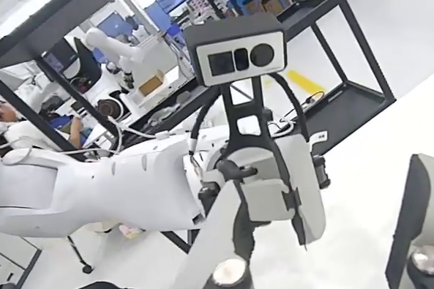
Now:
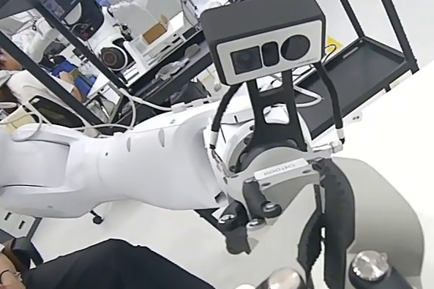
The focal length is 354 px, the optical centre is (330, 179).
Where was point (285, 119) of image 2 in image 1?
[257, 131]
